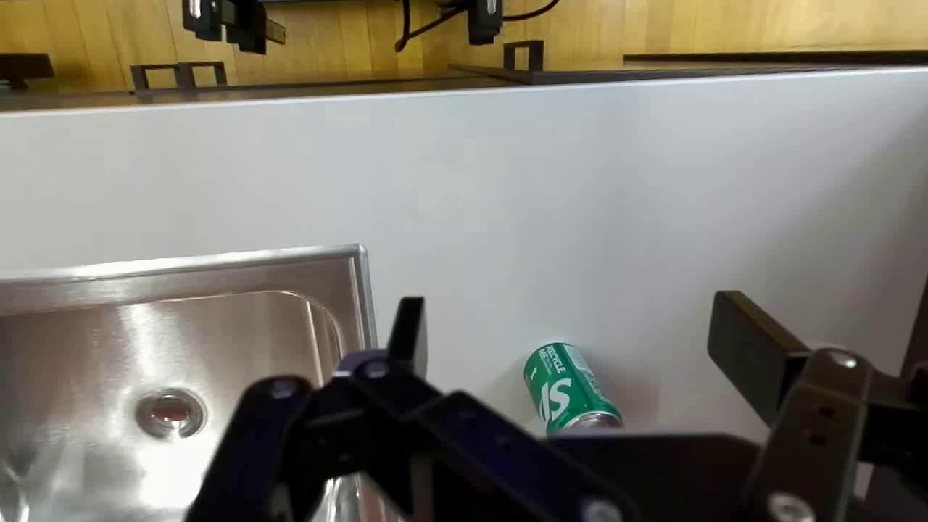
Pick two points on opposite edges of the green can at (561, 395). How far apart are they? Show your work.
True size ≈ 5.6 cm
Edge pixels: (534, 408), (597, 379)
Size in the image = √((597 − 534)² + (408 − 379)²) = 69 px
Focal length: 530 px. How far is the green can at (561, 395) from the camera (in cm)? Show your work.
Depth = focal length × true size ÷ size in the image = 530 × 5.6 ÷ 69 = 43.0 cm
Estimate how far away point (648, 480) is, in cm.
8.3
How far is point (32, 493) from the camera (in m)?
0.57
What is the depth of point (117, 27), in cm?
114.6
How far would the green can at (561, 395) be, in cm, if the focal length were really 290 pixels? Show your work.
Depth = focal length × true size ÷ size in the image = 290 × 5.6 ÷ 69 = 23.5 cm
